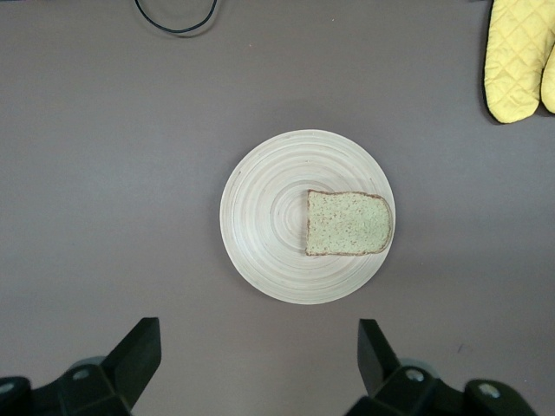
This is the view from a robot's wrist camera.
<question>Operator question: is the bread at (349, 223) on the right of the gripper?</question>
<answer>yes</answer>
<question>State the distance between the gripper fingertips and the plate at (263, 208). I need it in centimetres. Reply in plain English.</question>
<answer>About 44.3cm from the plate at (263, 208).</answer>
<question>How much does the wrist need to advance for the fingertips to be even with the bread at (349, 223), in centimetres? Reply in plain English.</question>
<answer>Approx. 41.5cm.</answer>
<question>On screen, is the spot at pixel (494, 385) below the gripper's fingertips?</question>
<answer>Yes.</answer>
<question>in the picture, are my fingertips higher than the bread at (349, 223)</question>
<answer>No.</answer>
